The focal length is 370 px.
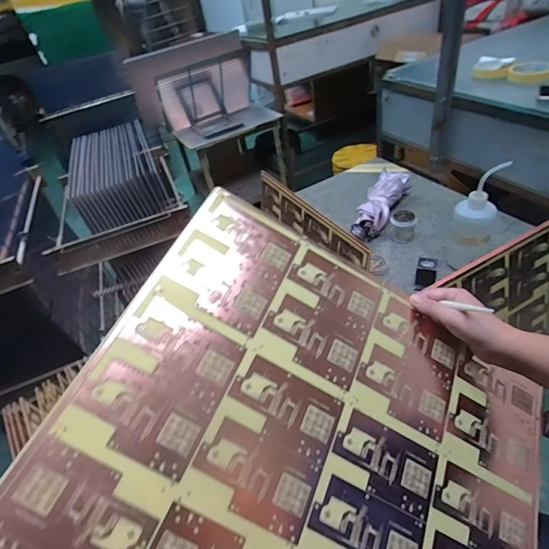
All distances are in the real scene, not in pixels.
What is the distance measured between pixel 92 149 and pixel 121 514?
1237mm

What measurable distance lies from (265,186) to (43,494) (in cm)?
91.3

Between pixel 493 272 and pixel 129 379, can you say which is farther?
pixel 493 272

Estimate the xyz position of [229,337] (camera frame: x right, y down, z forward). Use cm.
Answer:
(-4.9, 6.8, 39.9)

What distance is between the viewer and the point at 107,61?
7.294 ft

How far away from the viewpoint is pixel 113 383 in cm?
35.1

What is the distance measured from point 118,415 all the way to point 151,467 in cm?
5.5

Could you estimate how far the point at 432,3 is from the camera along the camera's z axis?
2069 millimetres

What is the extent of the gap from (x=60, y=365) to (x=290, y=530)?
102.6cm

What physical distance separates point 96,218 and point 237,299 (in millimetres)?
770

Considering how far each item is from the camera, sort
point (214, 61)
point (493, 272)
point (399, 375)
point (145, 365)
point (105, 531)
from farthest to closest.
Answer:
point (214, 61) > point (493, 272) > point (399, 375) > point (145, 365) > point (105, 531)

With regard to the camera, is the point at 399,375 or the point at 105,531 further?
the point at 399,375

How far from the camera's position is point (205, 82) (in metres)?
1.681

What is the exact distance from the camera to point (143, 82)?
1729mm

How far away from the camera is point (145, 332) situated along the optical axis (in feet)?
1.245

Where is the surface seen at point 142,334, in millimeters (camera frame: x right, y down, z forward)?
(-134, 61, 378)

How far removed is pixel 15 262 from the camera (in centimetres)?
93.5

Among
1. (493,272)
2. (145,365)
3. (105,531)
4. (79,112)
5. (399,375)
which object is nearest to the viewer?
(105,531)

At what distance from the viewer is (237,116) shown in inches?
70.89

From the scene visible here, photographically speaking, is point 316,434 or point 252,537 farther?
point 316,434

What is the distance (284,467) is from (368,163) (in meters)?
1.038

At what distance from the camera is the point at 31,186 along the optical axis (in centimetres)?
134.3

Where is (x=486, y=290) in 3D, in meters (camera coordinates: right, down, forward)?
(0.416, 0.032, 0.729)
